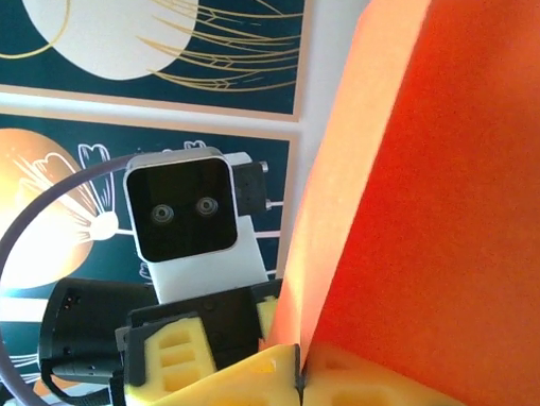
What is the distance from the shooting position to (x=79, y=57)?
0.648m

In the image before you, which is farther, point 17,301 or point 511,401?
point 17,301

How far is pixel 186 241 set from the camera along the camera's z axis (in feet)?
0.602

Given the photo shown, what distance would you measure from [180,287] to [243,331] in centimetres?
3.5

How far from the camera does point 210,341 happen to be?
176mm

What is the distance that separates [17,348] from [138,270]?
0.245 m

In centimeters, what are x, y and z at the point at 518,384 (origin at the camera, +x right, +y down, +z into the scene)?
(5.6, 4.1, 9.0)

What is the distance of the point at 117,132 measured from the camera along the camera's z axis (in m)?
0.676

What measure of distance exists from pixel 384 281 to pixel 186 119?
61.7 cm

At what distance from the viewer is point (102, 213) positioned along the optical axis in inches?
26.59

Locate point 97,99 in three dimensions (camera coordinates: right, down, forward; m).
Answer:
(-0.266, -0.160, 0.663)

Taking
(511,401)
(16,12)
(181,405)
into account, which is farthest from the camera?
(16,12)

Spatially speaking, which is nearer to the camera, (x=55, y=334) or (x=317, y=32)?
(x=55, y=334)

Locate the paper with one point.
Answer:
(484, 219)

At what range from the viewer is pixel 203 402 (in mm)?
67

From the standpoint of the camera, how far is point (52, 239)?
2.219 ft

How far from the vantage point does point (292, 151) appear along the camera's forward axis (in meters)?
0.699

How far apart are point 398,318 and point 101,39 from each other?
2.206 feet
